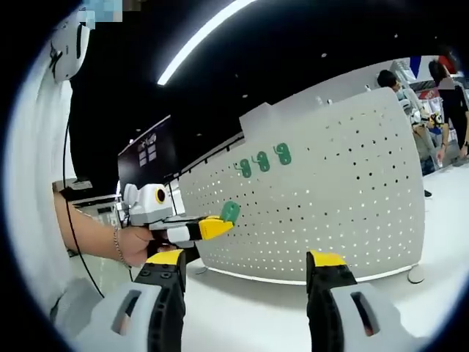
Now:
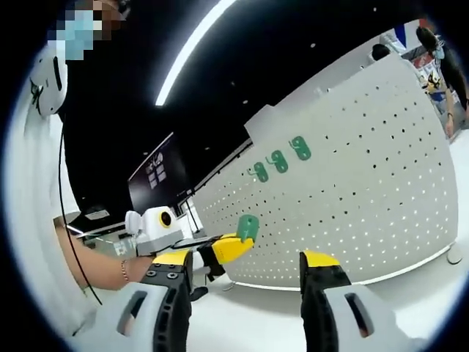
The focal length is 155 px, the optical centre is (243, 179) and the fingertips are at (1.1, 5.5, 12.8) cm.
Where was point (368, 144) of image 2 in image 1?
[344, 162]
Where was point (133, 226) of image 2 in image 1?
[131, 198]
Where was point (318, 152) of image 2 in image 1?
[299, 160]
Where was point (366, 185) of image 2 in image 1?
[337, 196]
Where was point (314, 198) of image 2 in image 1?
[289, 198]
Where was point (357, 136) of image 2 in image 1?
[335, 153]
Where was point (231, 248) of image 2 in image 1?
[214, 227]
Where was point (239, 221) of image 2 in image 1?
[224, 205]
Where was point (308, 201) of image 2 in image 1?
[283, 200]
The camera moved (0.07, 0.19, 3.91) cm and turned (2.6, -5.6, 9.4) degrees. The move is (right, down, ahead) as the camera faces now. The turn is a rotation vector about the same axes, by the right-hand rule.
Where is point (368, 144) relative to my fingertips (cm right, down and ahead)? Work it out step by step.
Same point in image 1: (344, 162)
Lens distortion: too large to triangulate
Estimated depth ≈ 17.8 cm
Right of the camera ≈ 19.3 cm
Down from the camera ≈ -5.4 cm
From the fingertips = (right, down, depth) - fingertips = (19.3, -5.4, 17.8) - (1.1, 5.5, 12.8) = (18.2, -10.9, 5.0) cm
Is that point where the fingertips would close? no
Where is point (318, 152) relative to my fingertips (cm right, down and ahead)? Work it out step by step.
Same point in image 1: (299, 160)
Lens distortion: small
Without the rotation = (299, 160) rotated by (-2.6, 5.6, -9.4) degrees = (313, 156)
Shift in x = 313 - 318 = -5 px, too small to triangulate
Estimated depth ≈ 24.0 cm
Right of the camera ≈ 12.8 cm
Down from the camera ≈ -4.7 cm
From the fingertips = (right, down, depth) - fingertips = (12.8, -4.7, 24.0) - (1.1, 5.5, 12.8) = (11.7, -10.2, 11.2) cm
Is that point where the fingertips would close? no
